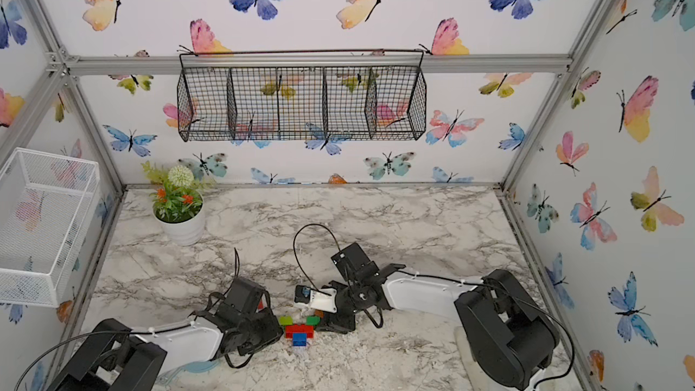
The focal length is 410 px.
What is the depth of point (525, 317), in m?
0.530
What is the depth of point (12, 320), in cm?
82.7
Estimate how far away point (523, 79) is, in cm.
101.0
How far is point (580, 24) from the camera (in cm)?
90.9
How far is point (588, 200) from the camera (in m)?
0.940
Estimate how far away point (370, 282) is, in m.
0.722
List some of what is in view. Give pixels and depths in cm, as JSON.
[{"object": "white mesh basket", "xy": [29, 229], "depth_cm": 88.4}, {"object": "white flower pot", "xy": [184, 232], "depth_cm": 104.6}, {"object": "black wire basket", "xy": [307, 94], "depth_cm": 99.0}, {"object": "green artificial plant", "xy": [177, 197], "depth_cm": 98.8}]
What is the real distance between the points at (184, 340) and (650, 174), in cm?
88.3
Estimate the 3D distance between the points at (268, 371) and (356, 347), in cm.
20.3
